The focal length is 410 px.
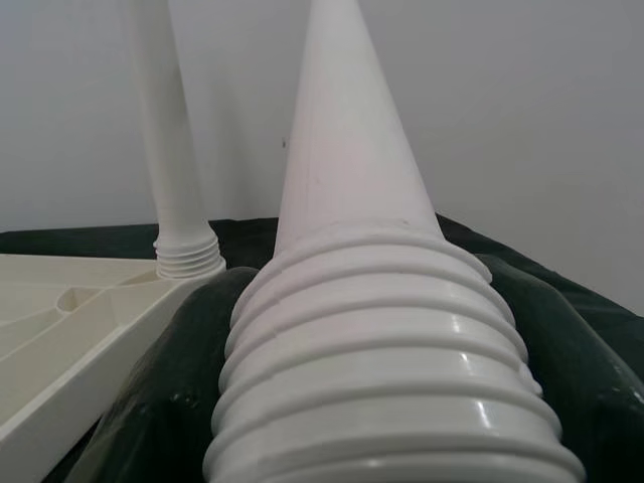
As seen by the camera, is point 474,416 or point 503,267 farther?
point 503,267

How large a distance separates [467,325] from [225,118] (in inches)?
20.45

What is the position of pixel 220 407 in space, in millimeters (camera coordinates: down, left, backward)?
(26, 16, -63)

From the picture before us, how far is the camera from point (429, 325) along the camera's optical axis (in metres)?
0.061

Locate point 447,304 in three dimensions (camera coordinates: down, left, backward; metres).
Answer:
(0.010, -0.019, -0.062)

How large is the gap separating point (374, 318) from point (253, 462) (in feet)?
0.085

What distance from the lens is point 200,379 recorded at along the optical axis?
0.063 metres

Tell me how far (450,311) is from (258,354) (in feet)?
0.099

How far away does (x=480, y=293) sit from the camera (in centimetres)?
6.4

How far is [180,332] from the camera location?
67mm

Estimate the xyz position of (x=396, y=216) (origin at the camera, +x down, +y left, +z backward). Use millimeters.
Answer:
(-3, -13, -72)

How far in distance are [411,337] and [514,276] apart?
30 mm

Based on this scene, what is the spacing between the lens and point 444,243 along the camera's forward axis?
0.065m

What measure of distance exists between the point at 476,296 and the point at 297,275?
0.092 feet

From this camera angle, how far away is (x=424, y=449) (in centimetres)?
5.3

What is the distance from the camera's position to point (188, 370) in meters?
0.063

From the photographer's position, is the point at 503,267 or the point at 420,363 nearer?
the point at 420,363

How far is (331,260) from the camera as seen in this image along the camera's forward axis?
0.204ft

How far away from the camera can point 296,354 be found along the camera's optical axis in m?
0.061

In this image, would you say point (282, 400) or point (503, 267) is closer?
point (282, 400)

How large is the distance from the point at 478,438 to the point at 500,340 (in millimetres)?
16
